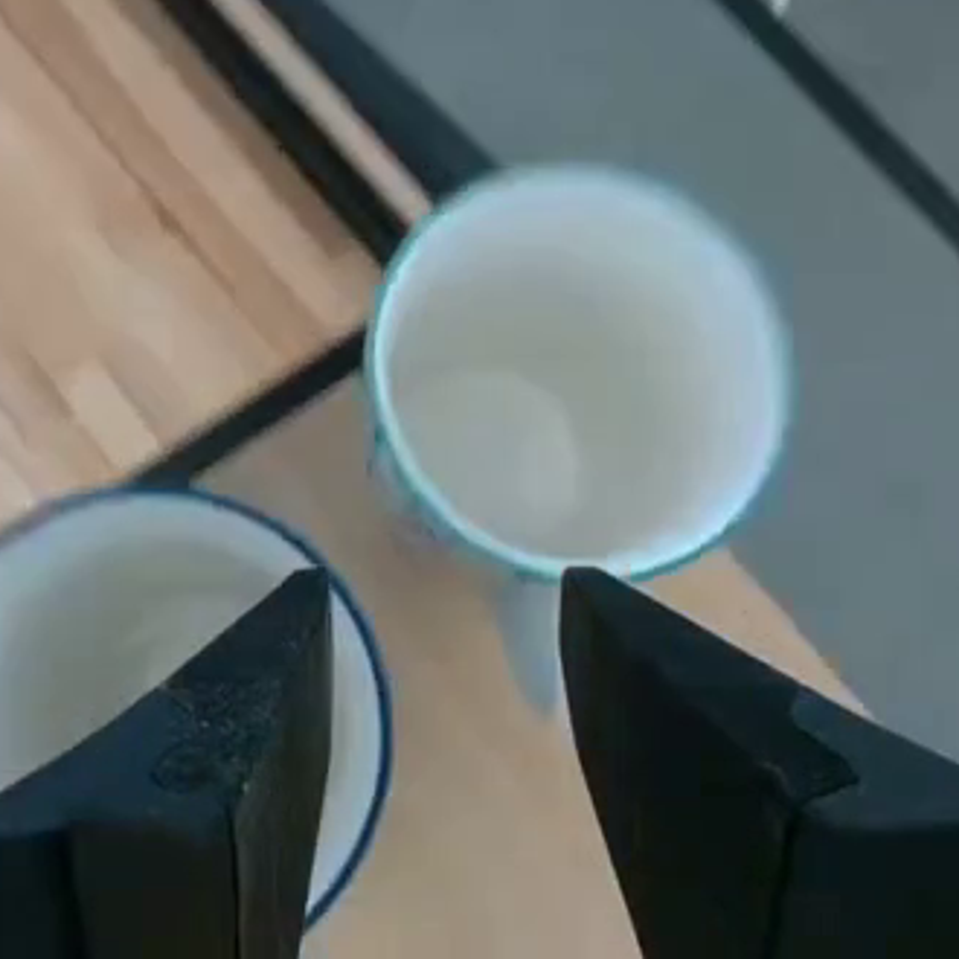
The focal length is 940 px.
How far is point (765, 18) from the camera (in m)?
1.46
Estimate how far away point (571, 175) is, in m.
0.19
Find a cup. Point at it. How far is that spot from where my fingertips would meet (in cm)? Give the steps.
Where the fingertips would meet: pixel (452, 601), depth ≈ 10.9 cm
Cup: pixel (565, 446), depth ≈ 27.5 cm
Ahead = object depth - fingertip depth = 27.5 - 10.9 = 16.6 cm
Right of the fingertips ≈ 4.9 cm
Down from the fingertips ≈ -1.7 cm
Distance = √(ahead² + right² + down²) = √(16.6² + 4.9² + (-1.7)²) = 17.4 cm
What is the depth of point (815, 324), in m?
1.34
